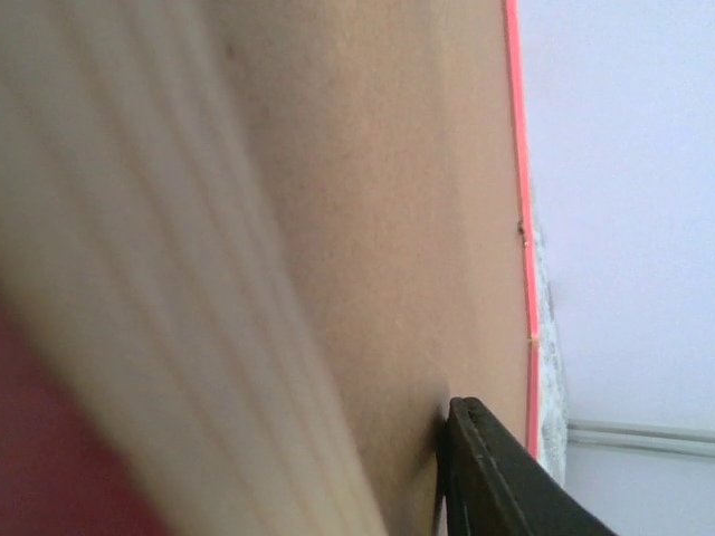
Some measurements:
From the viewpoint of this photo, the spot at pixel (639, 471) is 68.0cm away.
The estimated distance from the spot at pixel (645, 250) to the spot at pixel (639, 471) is 32.0cm.
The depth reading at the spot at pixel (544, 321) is 59.3cm.
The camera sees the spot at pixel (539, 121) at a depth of 54.4cm.
